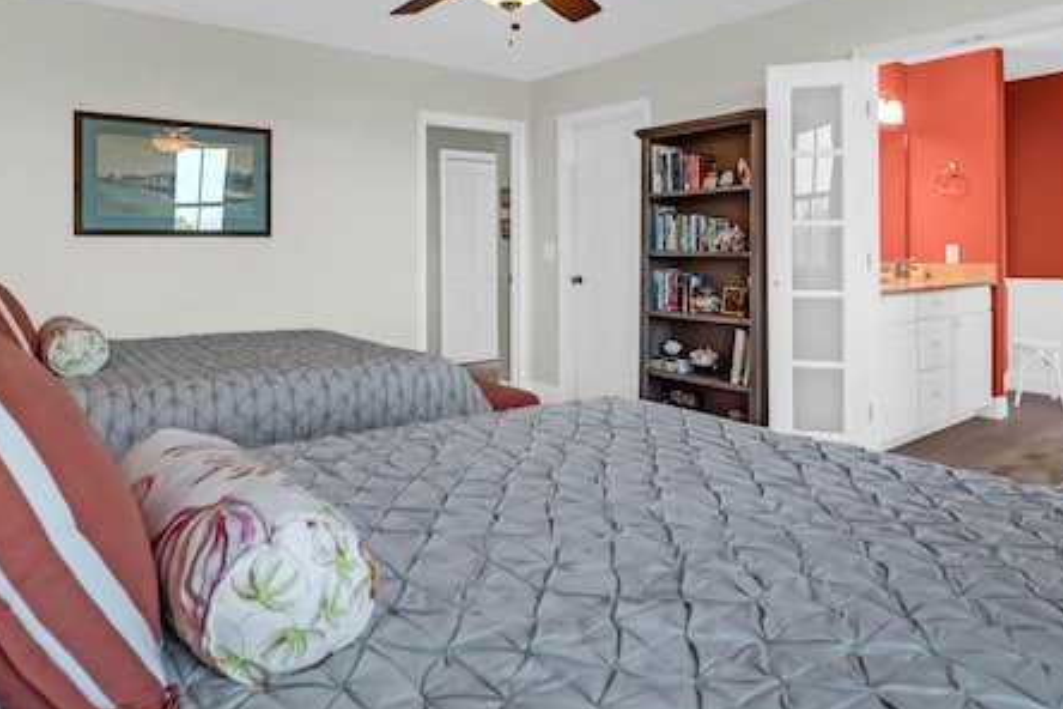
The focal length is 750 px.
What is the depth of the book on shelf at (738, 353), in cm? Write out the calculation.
Endpoints: (742, 328), (736, 385)
True size: about 32.2 cm
Apparent size = sqrt((742 - 736)^2 + (385 - 328)^2) = 57 px
Depth = focal length * true size / apparent size = 750 * 32.2 / 57 = 423.7 cm
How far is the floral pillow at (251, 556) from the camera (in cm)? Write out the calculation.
Endpoints: (179, 428), (265, 683)
True size: about 30.5 cm
Apparent size = sqrt((265 - 179)^2 + (683 - 428)^2) = 269 px
Depth = focal length * true size / apparent size = 750 * 30.5 / 269 = 85.0 cm
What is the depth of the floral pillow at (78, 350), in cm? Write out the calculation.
Endpoints: (38, 346), (110, 346)
True size: about 26.6 cm
Apparent size = 110 - 38 = 72 px
Depth = focal length * true size / apparent size = 750 * 26.6 / 72 = 277.1 cm
